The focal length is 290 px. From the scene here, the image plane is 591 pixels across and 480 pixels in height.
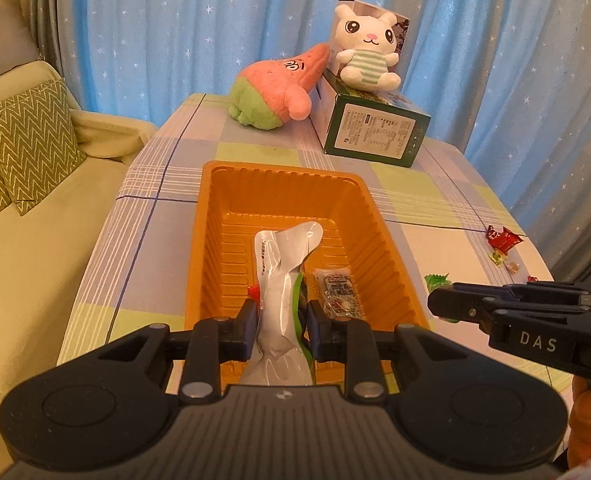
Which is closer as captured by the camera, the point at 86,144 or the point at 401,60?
the point at 401,60

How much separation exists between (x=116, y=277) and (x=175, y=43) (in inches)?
34.78

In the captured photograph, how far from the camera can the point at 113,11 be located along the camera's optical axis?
670 millimetres

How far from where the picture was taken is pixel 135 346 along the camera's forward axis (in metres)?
0.081

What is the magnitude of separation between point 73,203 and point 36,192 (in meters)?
0.176

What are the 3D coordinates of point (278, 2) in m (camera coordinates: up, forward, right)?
(0.699, 0.652, -0.042)

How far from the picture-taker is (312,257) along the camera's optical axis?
0.366 m

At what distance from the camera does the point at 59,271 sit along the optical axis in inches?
22.98

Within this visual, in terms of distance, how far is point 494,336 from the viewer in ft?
0.380

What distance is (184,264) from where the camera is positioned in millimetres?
316

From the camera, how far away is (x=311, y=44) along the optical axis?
28.49 inches

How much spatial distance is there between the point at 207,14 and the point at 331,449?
99.7cm

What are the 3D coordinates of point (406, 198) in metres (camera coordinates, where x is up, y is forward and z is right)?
(0.076, 0.506, 0.203)

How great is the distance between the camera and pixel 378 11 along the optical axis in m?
0.446

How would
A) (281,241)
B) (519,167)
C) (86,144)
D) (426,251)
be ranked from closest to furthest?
(281,241), (426,251), (519,167), (86,144)

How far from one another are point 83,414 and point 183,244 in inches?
12.08

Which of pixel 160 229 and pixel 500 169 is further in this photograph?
pixel 500 169
